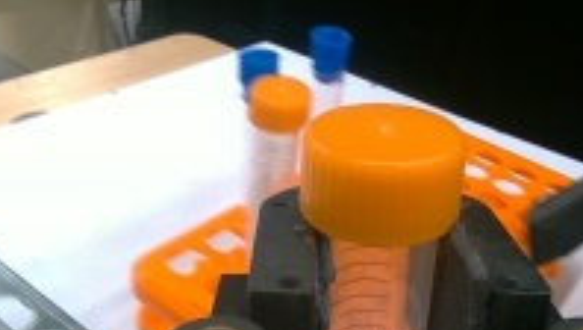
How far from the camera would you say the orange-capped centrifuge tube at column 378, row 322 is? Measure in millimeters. 93 millimeters.
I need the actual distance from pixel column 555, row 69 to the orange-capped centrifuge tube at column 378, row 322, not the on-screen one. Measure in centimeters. 109.8 centimeters.
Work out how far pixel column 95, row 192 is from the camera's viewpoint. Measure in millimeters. 381 millimeters.
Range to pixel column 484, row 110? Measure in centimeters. 118.7 centimeters.
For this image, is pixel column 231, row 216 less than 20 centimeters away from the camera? No.
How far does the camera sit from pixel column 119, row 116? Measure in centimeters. 47.4 centimeters.
